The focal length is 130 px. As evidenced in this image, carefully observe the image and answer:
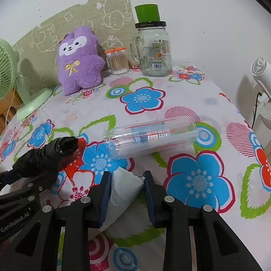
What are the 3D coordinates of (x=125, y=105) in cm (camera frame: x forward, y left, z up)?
(22.0, 1.6, 5.2)

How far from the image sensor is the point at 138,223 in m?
0.095

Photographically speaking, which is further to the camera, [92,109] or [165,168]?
[92,109]

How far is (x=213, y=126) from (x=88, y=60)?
1.017ft

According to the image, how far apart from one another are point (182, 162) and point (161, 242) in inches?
3.33

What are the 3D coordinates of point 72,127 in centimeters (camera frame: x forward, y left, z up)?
(20.3, 10.8, 1.4)

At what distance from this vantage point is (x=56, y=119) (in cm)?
23.7

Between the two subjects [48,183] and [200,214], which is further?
[48,183]

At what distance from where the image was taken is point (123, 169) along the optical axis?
11.7cm

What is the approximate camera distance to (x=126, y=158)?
0.144 metres

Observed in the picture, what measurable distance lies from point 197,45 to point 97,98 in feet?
1.262

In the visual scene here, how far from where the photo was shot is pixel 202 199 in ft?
0.328

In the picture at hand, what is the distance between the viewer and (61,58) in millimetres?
266

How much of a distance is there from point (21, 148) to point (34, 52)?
39.2cm

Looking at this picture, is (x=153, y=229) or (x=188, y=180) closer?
(x=153, y=229)

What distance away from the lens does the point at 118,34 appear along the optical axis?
314 mm

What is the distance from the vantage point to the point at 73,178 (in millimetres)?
137
